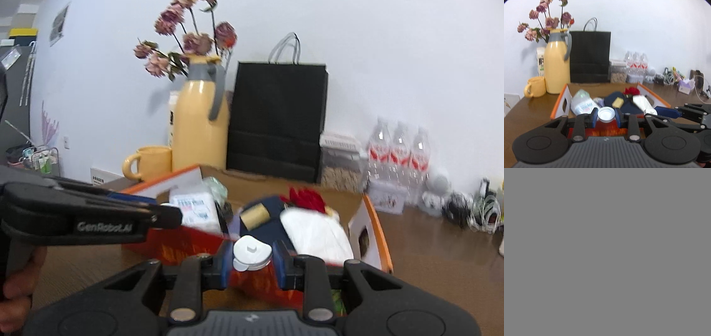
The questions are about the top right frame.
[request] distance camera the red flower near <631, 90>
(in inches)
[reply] 11.8
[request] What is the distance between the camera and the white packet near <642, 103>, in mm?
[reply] 274
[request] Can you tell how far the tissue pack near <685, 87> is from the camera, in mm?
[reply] 541
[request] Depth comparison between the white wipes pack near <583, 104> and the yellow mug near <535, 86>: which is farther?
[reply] yellow mug
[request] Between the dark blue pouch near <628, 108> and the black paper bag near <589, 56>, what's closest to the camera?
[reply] dark blue pouch
